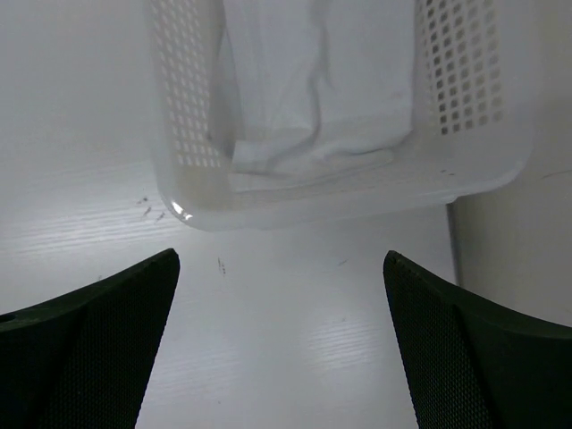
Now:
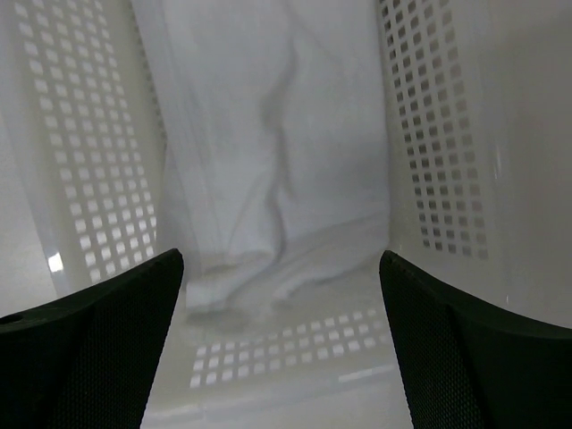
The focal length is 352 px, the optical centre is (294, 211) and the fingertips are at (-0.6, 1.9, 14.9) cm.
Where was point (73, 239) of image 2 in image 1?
[163, 96]
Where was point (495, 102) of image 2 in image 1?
out of view
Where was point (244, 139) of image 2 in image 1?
[291, 33]
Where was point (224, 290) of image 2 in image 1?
[267, 152]
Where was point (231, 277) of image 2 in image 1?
[274, 142]
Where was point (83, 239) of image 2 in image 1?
[168, 98]
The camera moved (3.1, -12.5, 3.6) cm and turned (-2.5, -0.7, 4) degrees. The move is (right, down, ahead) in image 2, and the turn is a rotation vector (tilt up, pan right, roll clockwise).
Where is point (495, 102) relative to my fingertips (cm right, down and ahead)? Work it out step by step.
In image 1: out of view, so can't triangulate
Estimated depth ≈ 20.8 cm
Right of the camera ≈ 12.1 cm
Down from the camera ≈ -6.6 cm
Offset = (right, down, depth) − fingertips = (12.1, -6.6, 20.8) − (-0.6, 1.9, 14.9) = (12.7, -8.5, 5.9) cm
Would closing now pinch that exact spot? no
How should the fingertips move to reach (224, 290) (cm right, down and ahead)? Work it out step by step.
In image 1: (267, 152)
Lens distortion: small
Without the rotation = (267, 152) rotated by (2.5, 0.7, -4) degrees = (266, 138)
Disparity in y = 138 − 290 = -152 px
Pixels from centre = 138 − 211 = -73 px
Depth = (focal length × move down − pixels from centre × move ahead) / disparity = (352 × (-12.5) − (-73) × 3.6) / (-152) = (-4400 − (-262.8)) / (-152) = -4137.2 / (-152) = 27.2 cm
Right of the camera = (x − centre x) × depth / focal length = (224 − 294) × 27.2 / 352 = -5.4 cm
Down from the camera = (y − centre y) × depth / focal length = (290 − 211) × 27.2 / 352 = 6.1 cm
Offset = (right, down, depth) − fingertips = (-5.4, 6.1, 27.2) − (-0.6, 1.9, 14.9) = (-4.8, 4.2, 12.3) cm
Would closing now pinch that exact spot? no
